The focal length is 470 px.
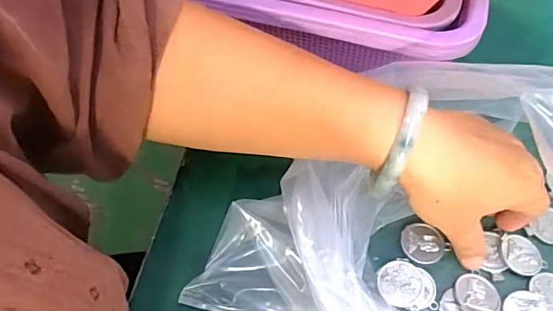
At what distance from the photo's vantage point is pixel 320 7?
32.2 cm

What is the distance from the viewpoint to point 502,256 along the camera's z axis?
0.309 m

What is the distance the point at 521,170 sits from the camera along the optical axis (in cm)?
25.7

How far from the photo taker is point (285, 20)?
321mm

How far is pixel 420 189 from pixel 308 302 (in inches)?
3.78

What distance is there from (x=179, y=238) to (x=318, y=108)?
0.448ft

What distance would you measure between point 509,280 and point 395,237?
7.8cm

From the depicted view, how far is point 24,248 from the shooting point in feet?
0.613

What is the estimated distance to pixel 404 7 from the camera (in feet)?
1.048

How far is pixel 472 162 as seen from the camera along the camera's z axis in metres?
0.250

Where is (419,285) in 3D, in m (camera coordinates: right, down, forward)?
(0.092, 0.083, 0.297)

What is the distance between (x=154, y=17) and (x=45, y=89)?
7.2 cm

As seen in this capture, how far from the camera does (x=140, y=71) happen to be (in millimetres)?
243

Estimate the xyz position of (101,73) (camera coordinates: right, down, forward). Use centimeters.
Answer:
(-8.7, -4.2, 24.4)

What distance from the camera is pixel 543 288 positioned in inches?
11.73

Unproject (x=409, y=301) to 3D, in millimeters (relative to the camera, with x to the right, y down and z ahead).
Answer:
(85, 92, 293)
